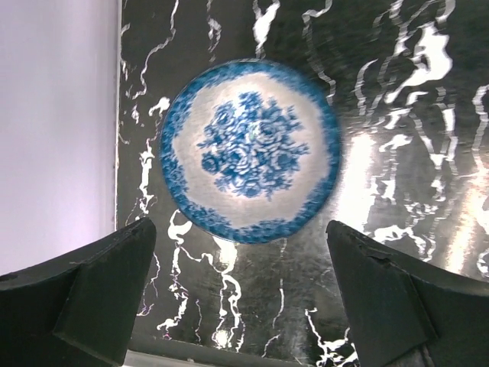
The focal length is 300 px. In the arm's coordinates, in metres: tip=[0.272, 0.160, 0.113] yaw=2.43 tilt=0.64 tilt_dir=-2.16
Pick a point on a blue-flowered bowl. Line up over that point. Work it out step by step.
Blue-flowered bowl: at (251, 149)
Going straight down, the gripper lands at: (253, 186)
Gap right in the picture ≈ -0.003 m
Gap up in the picture ≈ 0.028 m
Picture right, in the arm's axes = (cos(yaw), sin(yaw)) = (cos(2.43), sin(2.43)) = (-0.757, 0.653)
Picture up, in the arm's axes = (-sin(yaw), cos(yaw)) = (-0.653, -0.757)
Move = gap right × picture right + gap up × picture up = -0.003 × (-0.757, 0.653) + 0.028 × (-0.653, -0.757) = (-0.016, -0.023) m
New position = tip + move = (0.272, 0.160) + (-0.016, -0.023) = (0.256, 0.137) m
Distance to move = √((-0.016)² + (-0.023)²) = 0.028 m
Lined up before the move (within 0.02 m)? 0.028 ≥ 0.02, so no
